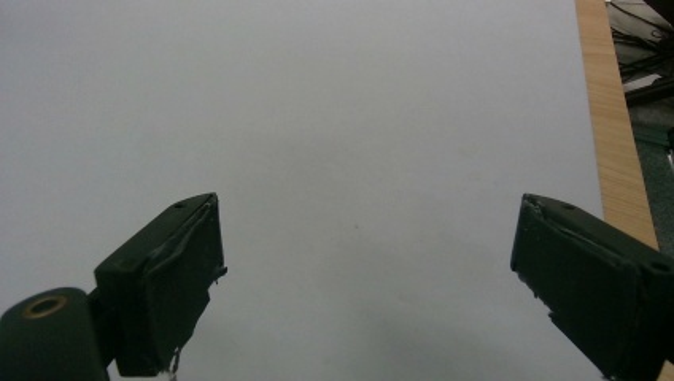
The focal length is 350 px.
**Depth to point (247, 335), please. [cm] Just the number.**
13.1

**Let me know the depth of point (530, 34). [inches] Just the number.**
10.3

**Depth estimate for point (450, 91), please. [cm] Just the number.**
21.8

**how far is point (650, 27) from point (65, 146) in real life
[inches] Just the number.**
71.9

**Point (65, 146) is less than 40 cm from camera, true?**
yes

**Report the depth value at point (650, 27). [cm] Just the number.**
129.4

